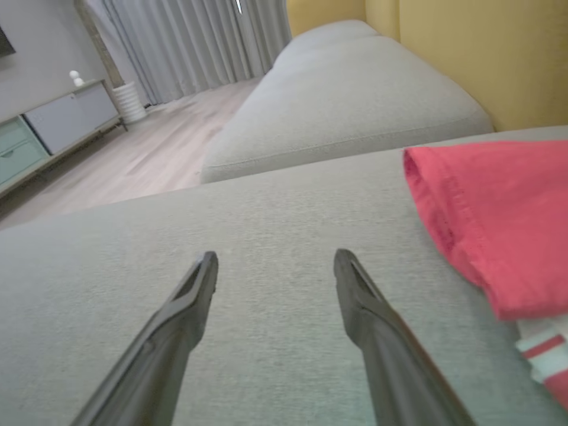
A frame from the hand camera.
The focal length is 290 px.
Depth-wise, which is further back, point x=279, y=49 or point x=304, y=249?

point x=279, y=49

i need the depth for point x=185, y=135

about 217 centimetres

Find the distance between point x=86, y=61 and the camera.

about 289 centimetres

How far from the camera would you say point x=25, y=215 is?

about 168 centimetres

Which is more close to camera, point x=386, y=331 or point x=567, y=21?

point x=386, y=331

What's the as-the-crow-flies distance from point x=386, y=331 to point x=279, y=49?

about 374 centimetres

